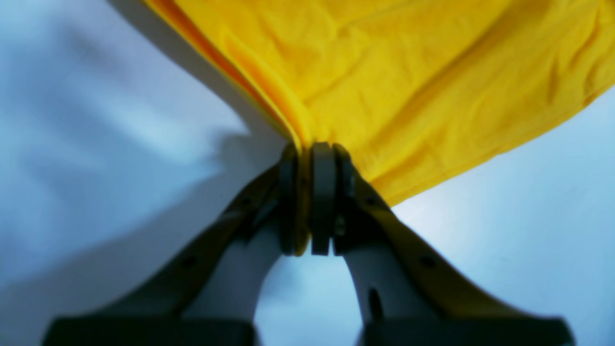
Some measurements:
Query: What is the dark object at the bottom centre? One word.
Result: Gripper
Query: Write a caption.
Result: A black gripper pinches a piece of yellow cloth above a pale surface.
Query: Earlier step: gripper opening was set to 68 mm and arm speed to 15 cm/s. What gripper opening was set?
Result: The gripper opening was set to 68 mm.
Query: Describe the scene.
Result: A dark two-fingered gripper reaches in from the bottom and holds a fold of bright yellow cloth. The cloth spreads toward the top and right over a pale, bluish-white surface, with soft shadows on the left.
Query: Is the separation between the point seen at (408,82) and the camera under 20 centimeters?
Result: Yes.
